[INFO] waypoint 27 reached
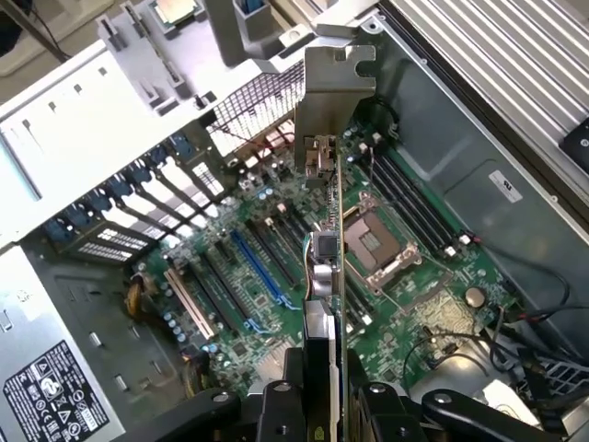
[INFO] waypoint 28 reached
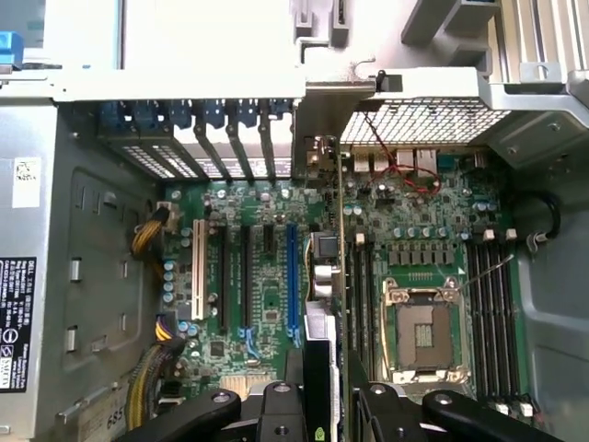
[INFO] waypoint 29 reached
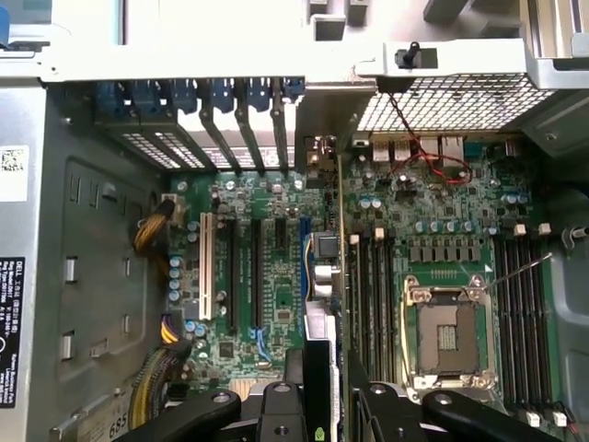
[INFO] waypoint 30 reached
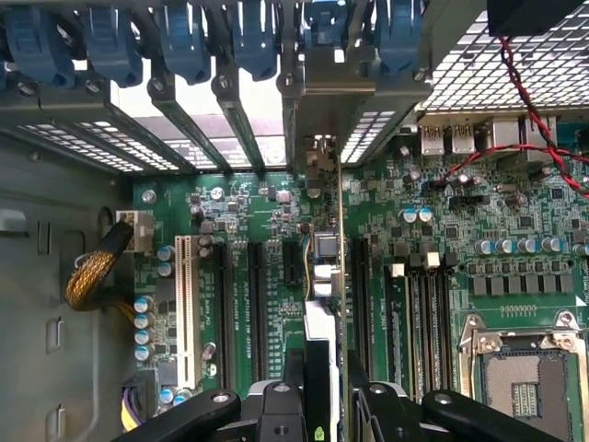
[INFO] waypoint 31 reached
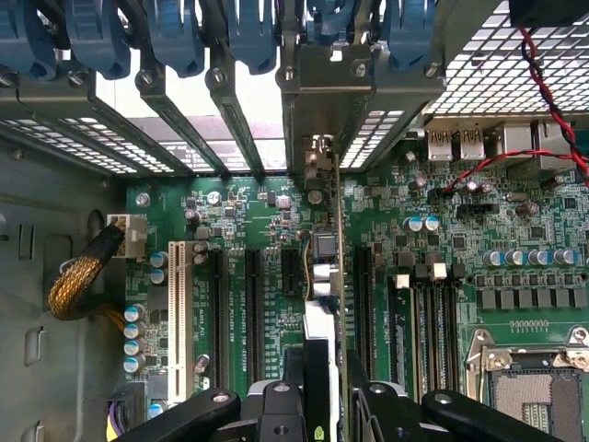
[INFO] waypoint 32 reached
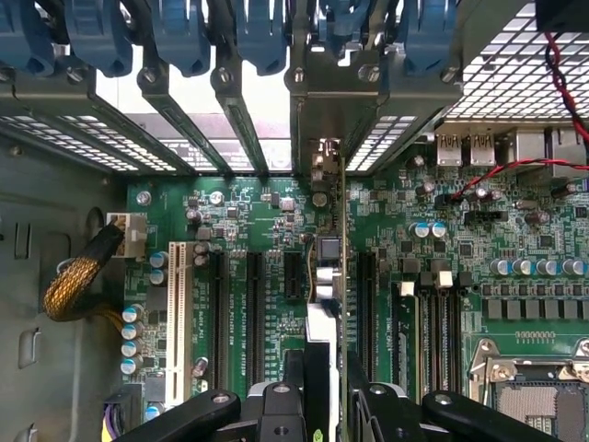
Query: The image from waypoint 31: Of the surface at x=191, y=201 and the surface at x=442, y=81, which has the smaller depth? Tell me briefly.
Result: The closer one is the surface at x=442, y=81.
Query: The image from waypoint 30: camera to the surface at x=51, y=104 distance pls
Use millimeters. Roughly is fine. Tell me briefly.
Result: The surface at x=51, y=104 sits about 112 millimeters away.
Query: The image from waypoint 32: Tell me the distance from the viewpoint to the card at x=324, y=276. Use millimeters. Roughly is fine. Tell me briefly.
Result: Somewhere near 146 millimeters.
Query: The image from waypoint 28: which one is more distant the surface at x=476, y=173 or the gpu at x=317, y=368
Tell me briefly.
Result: I think the surface at x=476, y=173.
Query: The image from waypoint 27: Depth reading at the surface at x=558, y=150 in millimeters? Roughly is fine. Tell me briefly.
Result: Maybe 441 millimeters.
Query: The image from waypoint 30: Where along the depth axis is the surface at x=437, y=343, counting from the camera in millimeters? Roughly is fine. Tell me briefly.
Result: Maybe 214 millimeters.
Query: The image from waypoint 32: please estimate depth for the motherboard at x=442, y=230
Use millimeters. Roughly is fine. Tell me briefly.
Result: 197 millimeters from the camera.
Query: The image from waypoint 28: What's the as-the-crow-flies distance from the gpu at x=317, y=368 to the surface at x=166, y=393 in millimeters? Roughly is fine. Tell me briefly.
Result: Roughly 241 millimeters in a straight line.
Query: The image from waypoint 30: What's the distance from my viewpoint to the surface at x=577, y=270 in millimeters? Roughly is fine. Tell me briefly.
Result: Somewhere near 218 millimeters.
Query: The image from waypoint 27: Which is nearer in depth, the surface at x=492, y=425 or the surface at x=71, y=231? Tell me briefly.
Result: The surface at x=492, y=425 is the nearer one.
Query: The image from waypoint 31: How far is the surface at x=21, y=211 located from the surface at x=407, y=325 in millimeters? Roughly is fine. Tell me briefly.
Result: Roughly 194 millimeters.
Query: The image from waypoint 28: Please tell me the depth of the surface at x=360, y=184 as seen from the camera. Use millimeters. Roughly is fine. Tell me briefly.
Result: Its depth is about 337 millimeters.
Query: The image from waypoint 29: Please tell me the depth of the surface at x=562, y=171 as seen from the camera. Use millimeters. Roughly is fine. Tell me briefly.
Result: Its depth is about 285 millimeters.
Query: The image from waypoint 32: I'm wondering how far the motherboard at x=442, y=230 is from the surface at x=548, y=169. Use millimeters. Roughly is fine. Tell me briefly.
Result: It comes to 59 millimeters.
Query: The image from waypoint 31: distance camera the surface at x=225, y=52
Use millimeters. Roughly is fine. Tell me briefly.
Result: It's roughly 101 millimeters from the lens.
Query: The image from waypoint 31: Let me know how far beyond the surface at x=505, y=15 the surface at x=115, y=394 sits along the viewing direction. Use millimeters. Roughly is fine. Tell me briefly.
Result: The gap is 89 millimeters.
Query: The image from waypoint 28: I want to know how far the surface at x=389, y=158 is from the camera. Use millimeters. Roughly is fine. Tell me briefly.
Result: Depth: 325 millimeters.
